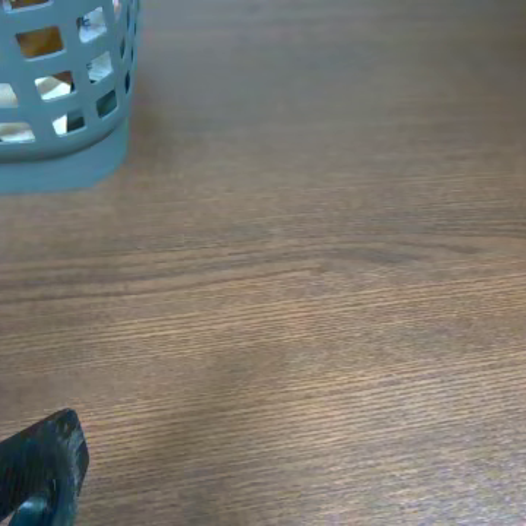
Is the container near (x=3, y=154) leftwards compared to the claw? yes
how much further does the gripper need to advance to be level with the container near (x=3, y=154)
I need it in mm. About 189 mm, forward only.
